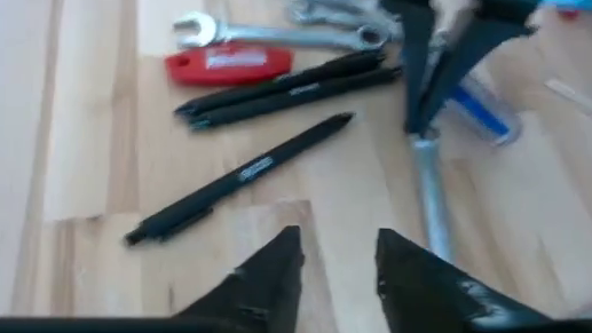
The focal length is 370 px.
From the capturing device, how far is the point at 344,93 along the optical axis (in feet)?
0.805

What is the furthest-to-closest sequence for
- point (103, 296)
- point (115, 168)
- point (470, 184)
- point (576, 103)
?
point (576, 103), point (470, 184), point (115, 168), point (103, 296)

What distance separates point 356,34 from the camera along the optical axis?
0.263m

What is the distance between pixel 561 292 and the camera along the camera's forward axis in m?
0.207

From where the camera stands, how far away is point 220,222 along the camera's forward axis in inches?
7.63

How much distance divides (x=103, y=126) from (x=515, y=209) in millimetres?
250

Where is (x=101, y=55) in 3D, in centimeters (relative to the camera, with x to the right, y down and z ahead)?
(-11.7, -6.6, 22.7)

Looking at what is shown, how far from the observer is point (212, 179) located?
0.669 ft

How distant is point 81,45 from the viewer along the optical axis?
22.8 centimetres

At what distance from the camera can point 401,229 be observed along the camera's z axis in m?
0.209

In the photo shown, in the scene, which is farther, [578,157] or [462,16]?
[578,157]

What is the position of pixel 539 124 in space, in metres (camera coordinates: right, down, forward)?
(0.177, -0.031, 0.264)

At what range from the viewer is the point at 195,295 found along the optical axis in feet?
0.575

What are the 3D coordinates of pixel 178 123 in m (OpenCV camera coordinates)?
(-0.068, -0.025, 0.216)

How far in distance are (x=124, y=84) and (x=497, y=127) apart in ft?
0.754

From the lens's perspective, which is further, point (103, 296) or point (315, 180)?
point (315, 180)

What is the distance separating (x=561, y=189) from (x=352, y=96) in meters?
0.154

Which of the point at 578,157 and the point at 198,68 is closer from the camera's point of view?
the point at 198,68

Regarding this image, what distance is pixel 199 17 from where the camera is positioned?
24.5 cm

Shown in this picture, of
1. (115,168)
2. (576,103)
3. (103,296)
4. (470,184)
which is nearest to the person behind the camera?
(103,296)

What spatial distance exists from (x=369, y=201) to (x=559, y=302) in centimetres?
12.3

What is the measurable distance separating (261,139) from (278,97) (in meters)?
0.027

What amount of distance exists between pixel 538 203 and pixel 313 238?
0.500 feet
